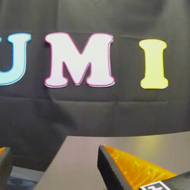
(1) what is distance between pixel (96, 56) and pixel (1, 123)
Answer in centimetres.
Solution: 63.2
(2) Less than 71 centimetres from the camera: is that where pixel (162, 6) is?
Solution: No
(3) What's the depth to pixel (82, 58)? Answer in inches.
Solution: 34.0
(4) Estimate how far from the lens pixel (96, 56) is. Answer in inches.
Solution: 34.4
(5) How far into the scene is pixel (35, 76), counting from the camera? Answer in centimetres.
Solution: 83.9
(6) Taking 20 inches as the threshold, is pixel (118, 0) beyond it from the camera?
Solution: Yes
